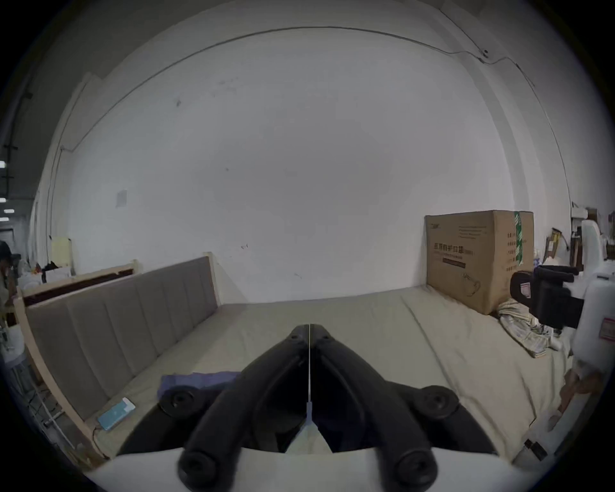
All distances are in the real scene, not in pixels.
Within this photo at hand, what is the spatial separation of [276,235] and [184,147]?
41.97 inches

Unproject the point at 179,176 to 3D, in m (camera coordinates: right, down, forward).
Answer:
(-0.989, -0.544, 1.110)

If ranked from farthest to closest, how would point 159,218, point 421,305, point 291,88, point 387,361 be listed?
1. point 159,218
2. point 291,88
3. point 421,305
4. point 387,361

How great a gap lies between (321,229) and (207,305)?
2.810 ft

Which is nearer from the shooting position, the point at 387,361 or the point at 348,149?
the point at 387,361

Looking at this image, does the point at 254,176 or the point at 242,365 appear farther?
the point at 254,176

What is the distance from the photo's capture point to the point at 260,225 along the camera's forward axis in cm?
113.0

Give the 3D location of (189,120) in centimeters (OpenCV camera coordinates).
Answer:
(-98.5, -105.3, 106.5)

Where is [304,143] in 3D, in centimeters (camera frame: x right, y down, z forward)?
(-2.1, -67.6, 107.2)

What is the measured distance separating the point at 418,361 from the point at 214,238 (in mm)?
1296

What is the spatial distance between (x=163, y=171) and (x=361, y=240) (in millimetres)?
1635

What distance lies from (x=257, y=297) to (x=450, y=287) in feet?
4.08

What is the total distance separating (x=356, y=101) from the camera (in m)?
1.02

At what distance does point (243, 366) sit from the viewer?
519mm

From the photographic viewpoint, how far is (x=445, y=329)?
0.56m

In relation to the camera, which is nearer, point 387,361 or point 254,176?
point 387,361

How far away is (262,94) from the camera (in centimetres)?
104.0

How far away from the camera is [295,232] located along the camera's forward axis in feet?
3.70

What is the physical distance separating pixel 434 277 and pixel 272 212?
1168 millimetres

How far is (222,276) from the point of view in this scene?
1164 mm

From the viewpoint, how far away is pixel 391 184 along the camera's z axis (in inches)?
42.51

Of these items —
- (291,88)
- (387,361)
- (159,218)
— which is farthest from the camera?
(159,218)

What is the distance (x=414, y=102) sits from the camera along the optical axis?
0.99 meters
